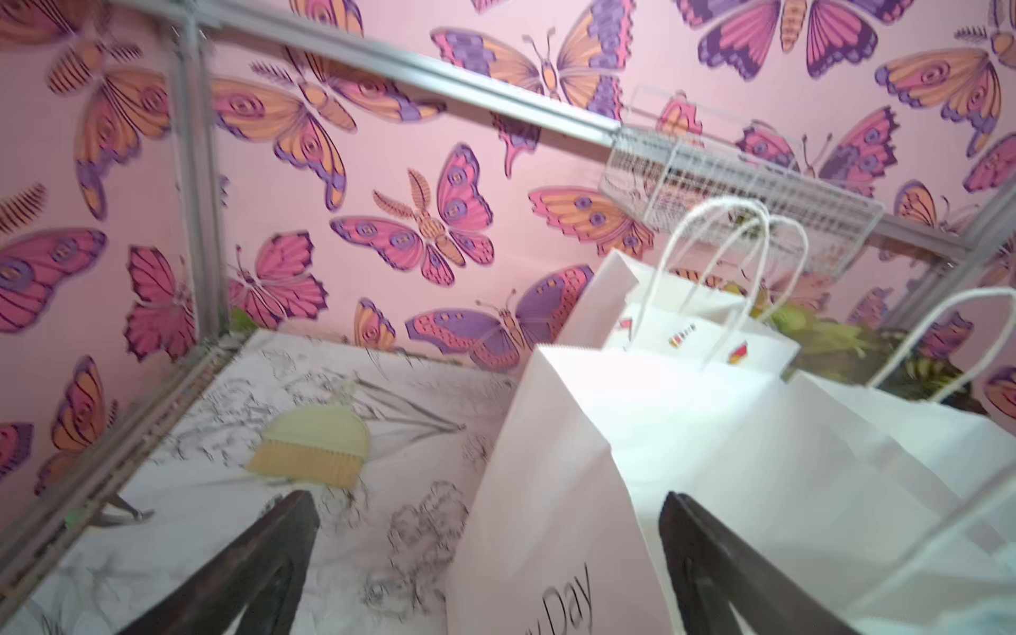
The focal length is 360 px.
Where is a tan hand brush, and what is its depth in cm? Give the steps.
Pixel: (315, 440)
Edge pixels: (262, 434), (369, 452)
Span in pixels = √((369 − 262)² + (452 − 434)²) = 109 px
Physical span ≈ 12.3 cm
Depth = focal length × physical span / span in pixels = 360 × 12.3 / 109 = 40.6 cm
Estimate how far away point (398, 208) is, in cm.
53.0
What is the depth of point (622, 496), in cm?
15.2
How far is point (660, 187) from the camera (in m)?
0.518
